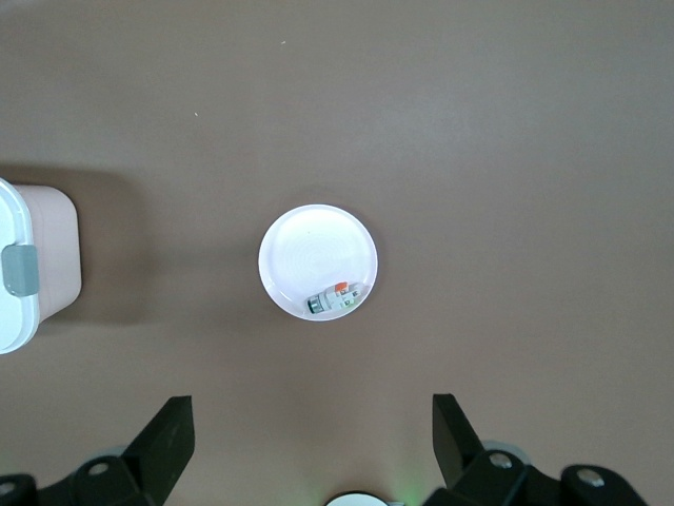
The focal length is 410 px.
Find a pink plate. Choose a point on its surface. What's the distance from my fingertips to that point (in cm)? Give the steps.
Where the fingertips would meet: at (312, 403), depth ≈ 16.4 cm
Pink plate: at (320, 254), depth ≈ 64.3 cm
Ahead = object depth - fingertip depth = 64.3 - 16.4 = 47.9 cm
Right of the fingertips ≈ -1.8 cm
Down from the fingertips ≈ -6.0 cm
Total distance = √(ahead² + right² + down²) = √(47.9² + (-1.8)² + (-6.0)²) = 48.3 cm
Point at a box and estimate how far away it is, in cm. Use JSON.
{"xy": [32, 263], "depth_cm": 51.2}
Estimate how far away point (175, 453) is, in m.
0.134
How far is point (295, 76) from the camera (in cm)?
59.9
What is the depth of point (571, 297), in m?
0.647
